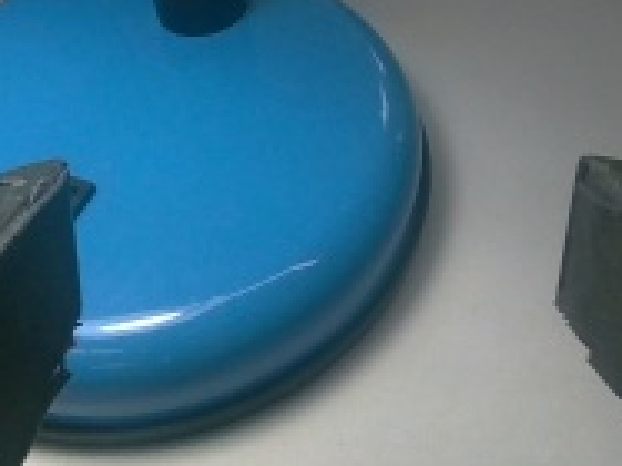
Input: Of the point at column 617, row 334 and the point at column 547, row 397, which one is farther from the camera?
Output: the point at column 547, row 397
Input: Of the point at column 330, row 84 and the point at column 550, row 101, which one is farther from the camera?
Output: the point at column 550, row 101
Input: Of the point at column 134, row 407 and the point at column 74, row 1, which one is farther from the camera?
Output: the point at column 74, row 1
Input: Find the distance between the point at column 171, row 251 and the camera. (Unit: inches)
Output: roughly 5.6 inches
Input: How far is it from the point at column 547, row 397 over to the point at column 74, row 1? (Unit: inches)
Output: roughly 6.1 inches
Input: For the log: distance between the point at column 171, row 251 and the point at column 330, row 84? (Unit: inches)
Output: roughly 2.2 inches
